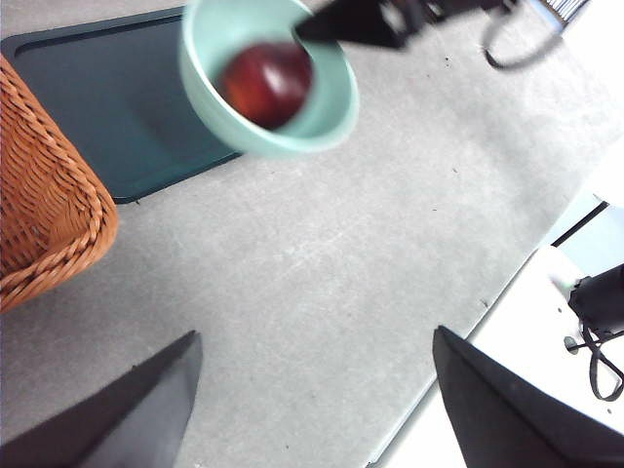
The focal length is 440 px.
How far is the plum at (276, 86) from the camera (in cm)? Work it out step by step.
True span ≈ 5.9 cm
Endpoints: (241, 50), (299, 109)
Apparent span = √((299 - 241)² + (109 - 50)²) = 83 px
Depth = focal length × true span / apparent span = 440 × 5.9 / 83 = 31.3 cm
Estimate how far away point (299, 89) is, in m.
0.334
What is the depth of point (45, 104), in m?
0.337
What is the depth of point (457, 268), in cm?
44.7
